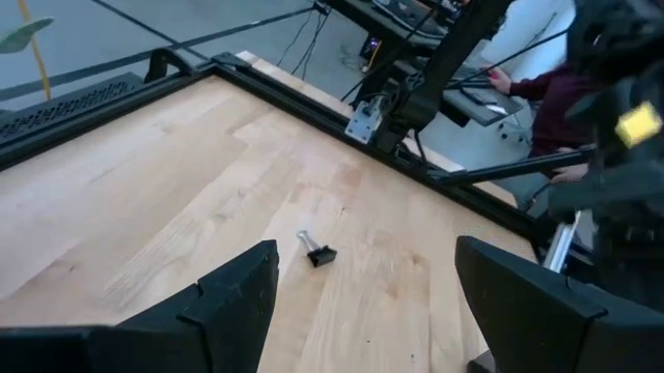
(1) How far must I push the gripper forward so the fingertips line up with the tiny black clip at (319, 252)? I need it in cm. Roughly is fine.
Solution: 27 centimetres
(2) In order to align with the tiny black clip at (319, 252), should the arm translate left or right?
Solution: Left
